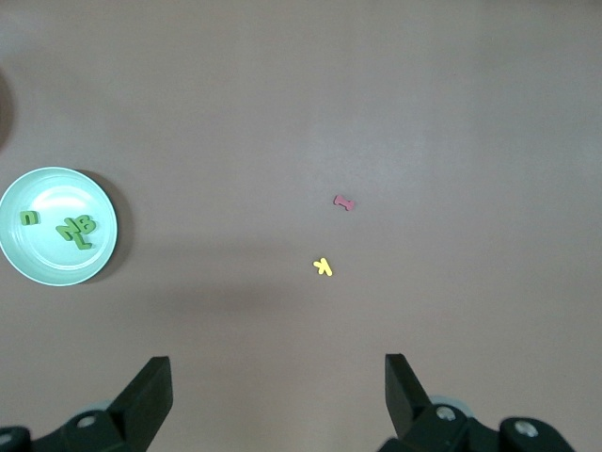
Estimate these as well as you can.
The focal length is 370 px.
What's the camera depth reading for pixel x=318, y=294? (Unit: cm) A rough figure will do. 61 cm
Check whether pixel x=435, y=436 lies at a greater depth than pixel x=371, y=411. Nope
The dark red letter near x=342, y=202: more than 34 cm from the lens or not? Yep
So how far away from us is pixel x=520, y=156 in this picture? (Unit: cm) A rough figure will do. 59 cm
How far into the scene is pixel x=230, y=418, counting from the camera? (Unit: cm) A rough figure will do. 63 cm
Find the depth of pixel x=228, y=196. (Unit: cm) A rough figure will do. 59 cm
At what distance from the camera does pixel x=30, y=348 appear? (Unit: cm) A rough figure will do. 61 cm
